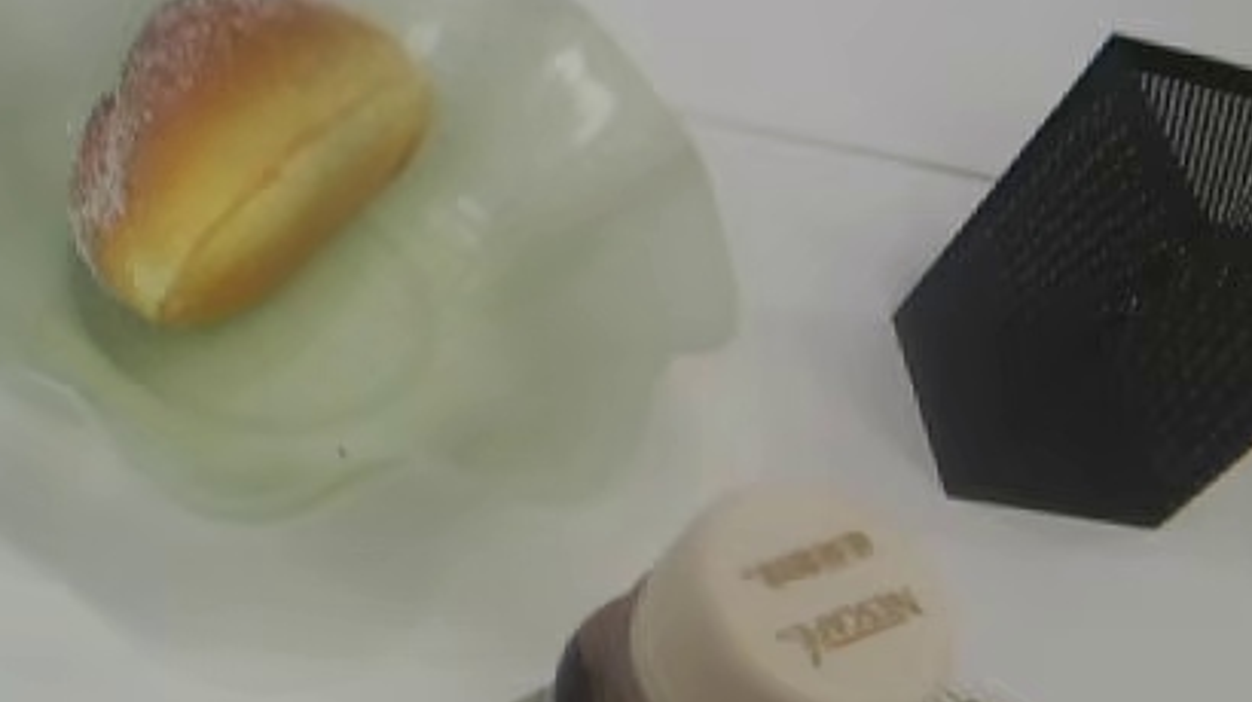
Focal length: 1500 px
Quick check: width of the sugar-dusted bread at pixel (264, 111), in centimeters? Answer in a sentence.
The span of the sugar-dusted bread at pixel (264, 111) from edge to edge is 6.0 cm.
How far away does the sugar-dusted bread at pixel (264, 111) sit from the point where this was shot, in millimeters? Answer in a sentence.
The sugar-dusted bread at pixel (264, 111) is at a depth of 335 mm.
